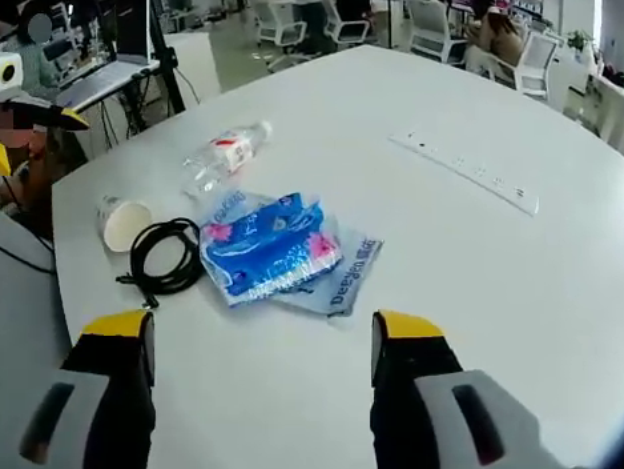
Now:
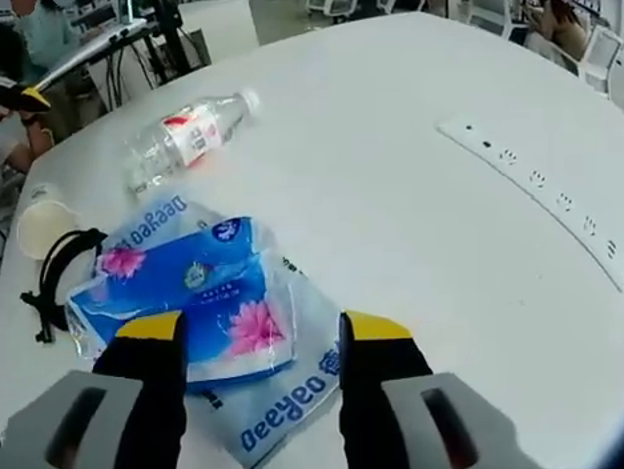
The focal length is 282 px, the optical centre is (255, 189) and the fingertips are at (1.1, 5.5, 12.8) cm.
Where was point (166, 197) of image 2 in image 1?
[232, 191]
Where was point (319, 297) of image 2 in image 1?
[346, 227]
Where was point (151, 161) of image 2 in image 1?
[211, 170]
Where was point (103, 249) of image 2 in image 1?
[199, 226]
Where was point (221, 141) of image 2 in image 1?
[252, 156]
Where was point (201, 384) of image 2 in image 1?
[299, 282]
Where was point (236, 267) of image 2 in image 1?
[303, 215]
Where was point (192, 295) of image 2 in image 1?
[281, 233]
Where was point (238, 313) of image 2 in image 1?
[310, 237]
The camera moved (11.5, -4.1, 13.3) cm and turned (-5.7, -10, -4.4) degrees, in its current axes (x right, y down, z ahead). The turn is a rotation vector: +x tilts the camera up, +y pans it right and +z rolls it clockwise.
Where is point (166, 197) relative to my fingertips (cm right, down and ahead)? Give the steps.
Same point in image 1: (232, 191)
Lens distortion: small
Corrected for the turn = (232, 191) rotated by (5.7, 10, 4.4) degrees = (282, 163)
Shift in x = 282 - 166 = 116 px
Pixels from centre = 282 - 255 = 27 px
Depth = (focal length * move right - pixels from centre * move ahead) / shift = (282 * 11.5 - 27 * 13.3) / 116 = (3243 - 359.1) / 116 = 2883.9 / 116 = 24.9 cm
Right of the camera: about -8.1 cm
Down from the camera: about 0.8 cm
From the fingertips = (right, down, depth) - fingertips = (-8.1, 0.8, 24.9) - (1.1, 5.5, 12.8) = (-9.2, -4.7, 12.1) cm
Is that point where the fingertips would close? no
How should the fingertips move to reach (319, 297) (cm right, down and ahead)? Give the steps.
Same point in image 1: (346, 227)
Lens distortion: small
Corrected for the turn = (346, 227) rotated by (5.7, 10, 4.4) degrees = (401, 210)
Shift in y = 210 - 297 = -87 px
Pixels from centre = 210 - 189 = 21 px
Depth = (focal length * move down - pixels from centre * move ahead) / shift = (282 * (-4.1) - 21 * 13.3) / (-87) = (-1156.2 - 279.3) / (-87) = -1435.5 / (-87) = 16.5 cm
Right of the camera: about 4.1 cm
Down from the camera: about 6.9 cm
From the fingertips = (right, down, depth) - fingertips = (4.1, 6.9, 16.5) - (1.1, 5.5, 12.8) = (3.0, 1.4, 3.7) cm
Is that point where the fingertips would close? no
